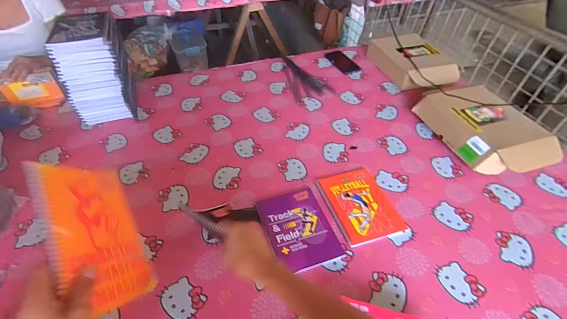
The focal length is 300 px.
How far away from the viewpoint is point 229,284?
1.983 feet

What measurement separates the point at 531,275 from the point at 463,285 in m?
0.157

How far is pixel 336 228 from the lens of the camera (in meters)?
0.701

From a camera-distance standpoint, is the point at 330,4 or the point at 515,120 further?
the point at 330,4

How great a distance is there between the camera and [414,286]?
2.021 ft

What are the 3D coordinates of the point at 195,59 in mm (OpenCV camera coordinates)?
(-684, -770, 2279)

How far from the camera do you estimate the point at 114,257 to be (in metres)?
0.400

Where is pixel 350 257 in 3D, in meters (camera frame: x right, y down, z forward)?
(0.146, 0.215, 0.654)

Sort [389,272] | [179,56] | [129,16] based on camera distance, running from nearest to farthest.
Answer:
[389,272], [129,16], [179,56]

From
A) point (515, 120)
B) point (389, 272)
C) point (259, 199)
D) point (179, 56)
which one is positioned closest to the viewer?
point (389, 272)

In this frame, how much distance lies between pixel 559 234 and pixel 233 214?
78.0 cm

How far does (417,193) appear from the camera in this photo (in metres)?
0.793

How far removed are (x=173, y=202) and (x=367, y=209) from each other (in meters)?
0.487

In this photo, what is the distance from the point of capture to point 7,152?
869mm

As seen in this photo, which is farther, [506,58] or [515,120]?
[506,58]

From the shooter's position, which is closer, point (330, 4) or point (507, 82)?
point (507, 82)

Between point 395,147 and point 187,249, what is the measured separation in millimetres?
654

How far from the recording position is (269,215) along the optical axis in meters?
0.716

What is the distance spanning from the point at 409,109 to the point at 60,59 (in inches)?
42.95

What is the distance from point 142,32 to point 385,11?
1731 mm

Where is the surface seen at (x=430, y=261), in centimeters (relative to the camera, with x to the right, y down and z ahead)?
(32.0, 22.2, 65.4)

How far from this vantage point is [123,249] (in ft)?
1.385

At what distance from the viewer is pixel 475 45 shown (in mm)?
1173
